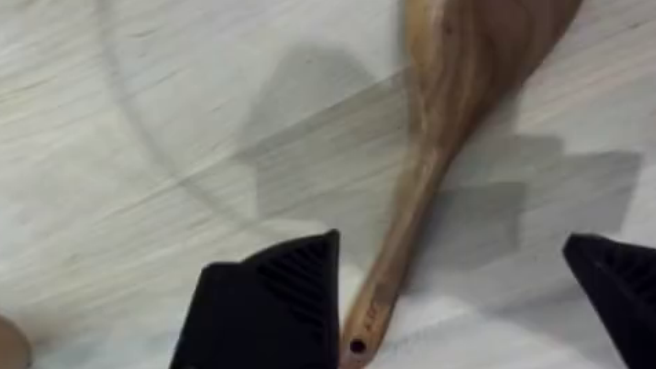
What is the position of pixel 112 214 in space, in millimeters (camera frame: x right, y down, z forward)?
(-116, 16, 272)

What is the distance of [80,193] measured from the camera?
269 mm

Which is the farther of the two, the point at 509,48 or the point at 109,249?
the point at 109,249

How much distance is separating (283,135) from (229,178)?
37 mm

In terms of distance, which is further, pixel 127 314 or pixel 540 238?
pixel 127 314

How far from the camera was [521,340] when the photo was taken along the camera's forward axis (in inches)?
11.07

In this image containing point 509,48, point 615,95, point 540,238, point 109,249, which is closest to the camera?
point 509,48

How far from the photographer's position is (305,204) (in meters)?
0.26

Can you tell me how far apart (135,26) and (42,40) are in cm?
4.6

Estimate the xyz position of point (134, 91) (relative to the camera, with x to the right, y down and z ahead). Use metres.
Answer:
(-0.092, -0.044, 0.242)

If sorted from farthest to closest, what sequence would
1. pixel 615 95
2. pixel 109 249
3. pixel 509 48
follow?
pixel 109 249
pixel 615 95
pixel 509 48

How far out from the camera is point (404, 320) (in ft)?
0.93

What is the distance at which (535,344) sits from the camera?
0.924 feet

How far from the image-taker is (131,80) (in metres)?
0.24

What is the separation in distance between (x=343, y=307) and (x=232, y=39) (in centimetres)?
15.6

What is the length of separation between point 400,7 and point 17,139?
200mm

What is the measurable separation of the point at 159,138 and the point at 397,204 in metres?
0.12

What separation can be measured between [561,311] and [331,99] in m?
0.17

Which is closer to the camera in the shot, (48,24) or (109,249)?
(48,24)

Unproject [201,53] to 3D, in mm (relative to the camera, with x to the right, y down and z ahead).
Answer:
(-57, -59, 232)

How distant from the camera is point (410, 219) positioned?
0.24 meters

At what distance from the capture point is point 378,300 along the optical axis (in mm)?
262

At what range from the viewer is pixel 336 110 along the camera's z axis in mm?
236
